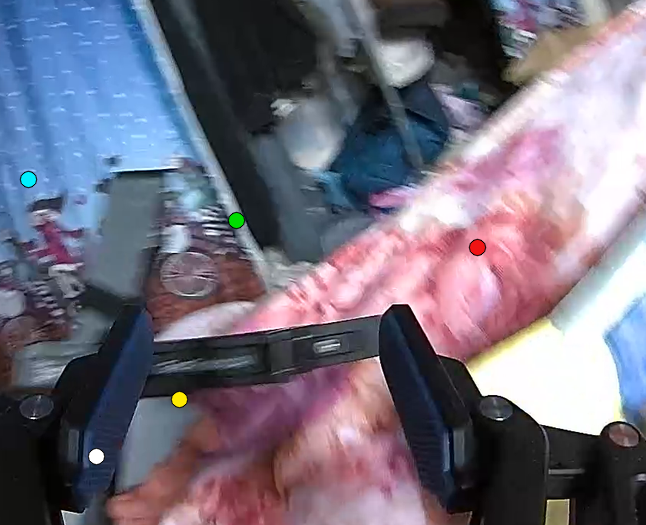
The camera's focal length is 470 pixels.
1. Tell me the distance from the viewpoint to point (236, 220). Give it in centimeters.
80.8 cm.
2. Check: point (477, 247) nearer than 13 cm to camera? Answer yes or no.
No.
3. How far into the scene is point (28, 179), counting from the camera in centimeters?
69.8 cm.
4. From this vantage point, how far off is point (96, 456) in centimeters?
7.3 cm.
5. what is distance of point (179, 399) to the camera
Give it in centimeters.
21.3 cm.
